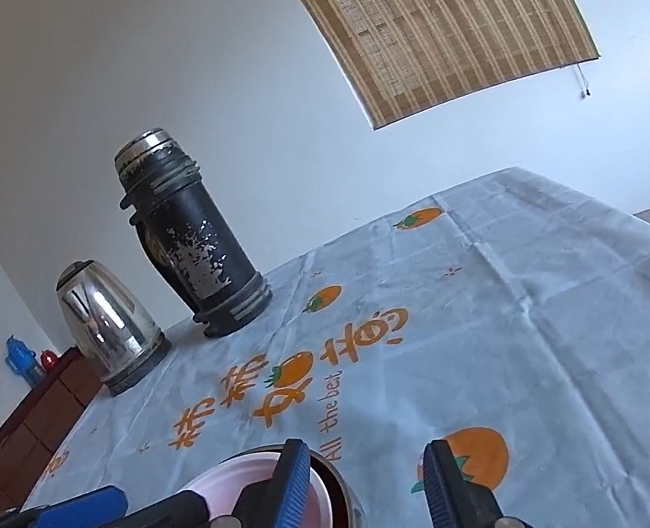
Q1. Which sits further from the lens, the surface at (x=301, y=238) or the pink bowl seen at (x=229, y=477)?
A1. I'd go with the surface at (x=301, y=238).

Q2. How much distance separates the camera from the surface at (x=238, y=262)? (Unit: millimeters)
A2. It's about 593 mm away.

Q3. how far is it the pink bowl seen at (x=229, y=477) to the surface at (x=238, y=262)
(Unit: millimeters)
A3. That's roughly 432 mm.

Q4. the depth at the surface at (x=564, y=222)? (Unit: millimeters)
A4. I'd estimate 379 mm.

